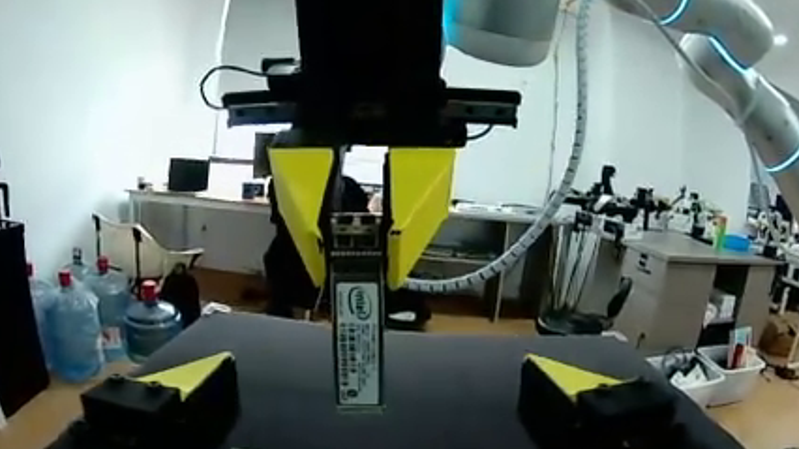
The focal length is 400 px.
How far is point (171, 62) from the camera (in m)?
2.652
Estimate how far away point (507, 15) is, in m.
0.270
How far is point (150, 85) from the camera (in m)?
2.440
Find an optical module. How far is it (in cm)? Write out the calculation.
Pixel: (359, 329)
Edges: (331, 310), (383, 310)
Apparent size = 383 - 331 = 52 px
Actual size ~ 1.4 cm
Depth = focal length * actual size / apparent size = 400 * 1.4 / 52 = 10.8 cm
